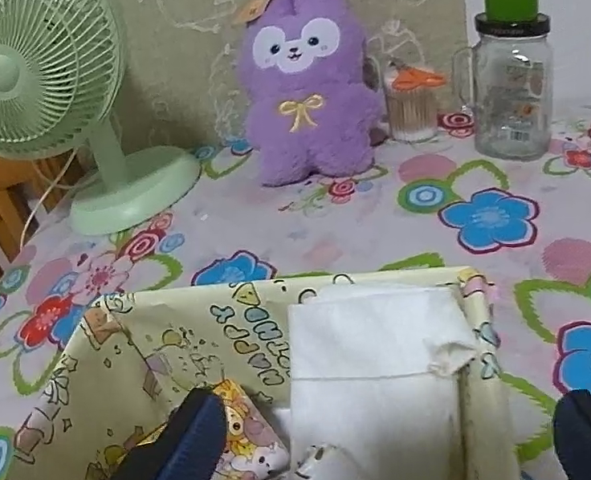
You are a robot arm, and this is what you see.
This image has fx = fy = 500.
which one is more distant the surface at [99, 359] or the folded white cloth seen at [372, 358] The surface at [99, 359].
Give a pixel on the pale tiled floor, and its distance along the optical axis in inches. Not found.
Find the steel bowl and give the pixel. Steel bowl not found.
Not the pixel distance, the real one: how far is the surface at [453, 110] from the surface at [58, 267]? Roughly 18.7 in.
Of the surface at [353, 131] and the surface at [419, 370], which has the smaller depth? The surface at [419, 370].
